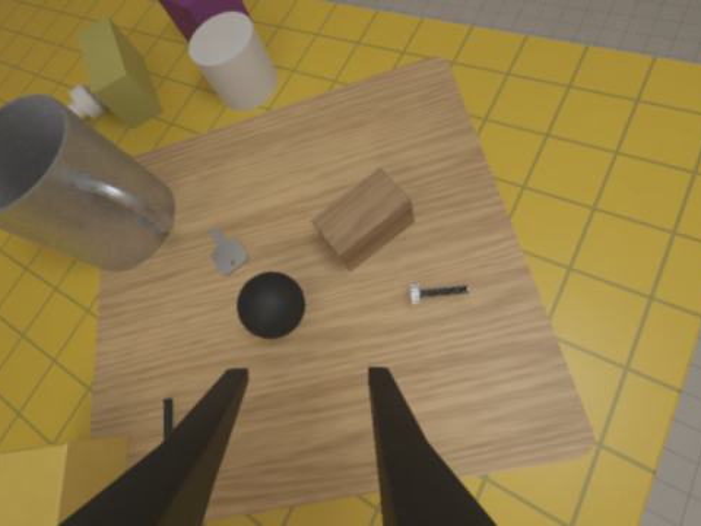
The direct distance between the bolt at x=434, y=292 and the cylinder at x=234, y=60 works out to 9.0 inches.
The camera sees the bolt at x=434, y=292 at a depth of 9.3 inches.
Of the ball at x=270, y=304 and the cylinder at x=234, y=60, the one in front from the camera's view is the ball.
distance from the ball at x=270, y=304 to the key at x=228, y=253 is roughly 3.3 inches
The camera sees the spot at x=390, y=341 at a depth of 9.5 inches.
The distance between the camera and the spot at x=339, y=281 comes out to 10.3 inches.
